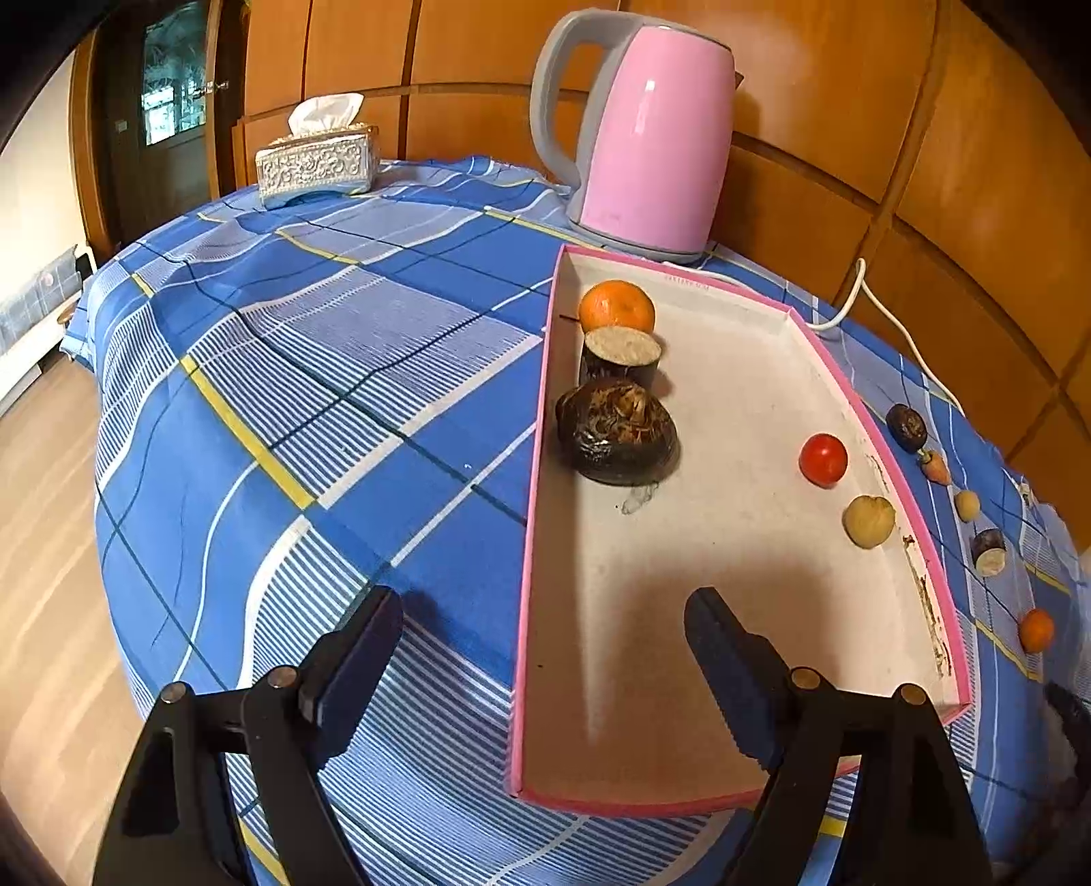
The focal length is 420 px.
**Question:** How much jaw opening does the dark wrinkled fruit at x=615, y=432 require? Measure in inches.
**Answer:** 1.8 in wide.

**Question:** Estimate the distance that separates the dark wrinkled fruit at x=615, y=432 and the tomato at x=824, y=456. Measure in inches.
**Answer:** About 4.5 in apart.

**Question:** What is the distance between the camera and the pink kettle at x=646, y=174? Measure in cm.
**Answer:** 28.2 cm.

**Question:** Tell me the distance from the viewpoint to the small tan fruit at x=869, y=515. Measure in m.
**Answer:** The small tan fruit at x=869, y=515 sits about 0.150 m away.

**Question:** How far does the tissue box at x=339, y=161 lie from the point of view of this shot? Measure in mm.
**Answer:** Roughly 393 mm from the viewpoint.

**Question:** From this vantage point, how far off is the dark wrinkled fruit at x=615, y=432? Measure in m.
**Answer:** 0.151 m from the camera.

